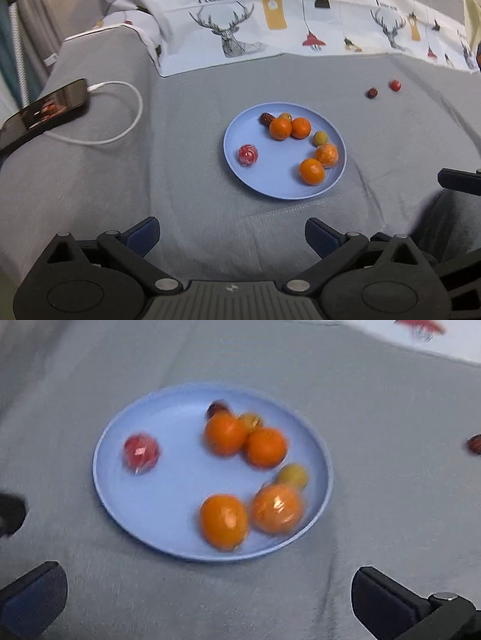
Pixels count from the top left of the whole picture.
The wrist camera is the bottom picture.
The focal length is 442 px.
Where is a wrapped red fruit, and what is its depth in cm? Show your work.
Pixel: (141, 453)
Opposite edges: (137, 434), (144, 472)
Size in pixels = √((144 − 137)² + (472 − 434)²) = 39 px
True size ≈ 3.2 cm
Depth = focal length × true size / size in pixels = 442 × 3.2 / 39 = 36.3 cm
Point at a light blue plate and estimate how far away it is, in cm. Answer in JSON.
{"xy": [178, 436], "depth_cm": 40.7}
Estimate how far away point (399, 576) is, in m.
0.311
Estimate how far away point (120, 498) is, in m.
0.355
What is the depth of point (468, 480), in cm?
38.5
